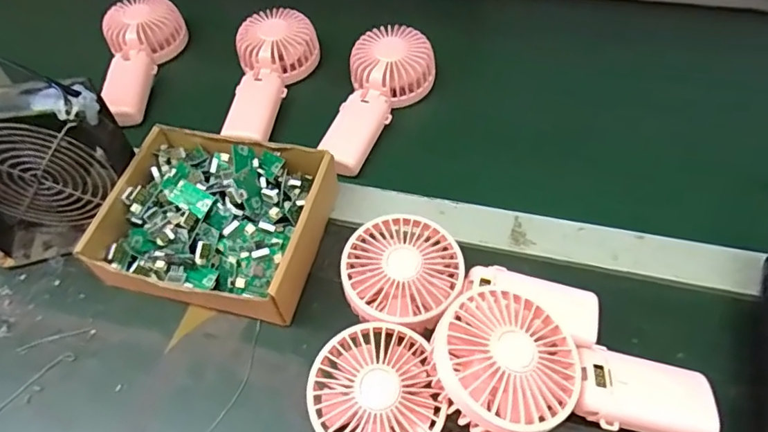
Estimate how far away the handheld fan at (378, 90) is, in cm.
51.0
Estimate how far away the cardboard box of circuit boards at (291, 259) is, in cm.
42.5
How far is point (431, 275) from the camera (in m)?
0.357
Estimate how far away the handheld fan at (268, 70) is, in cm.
54.4
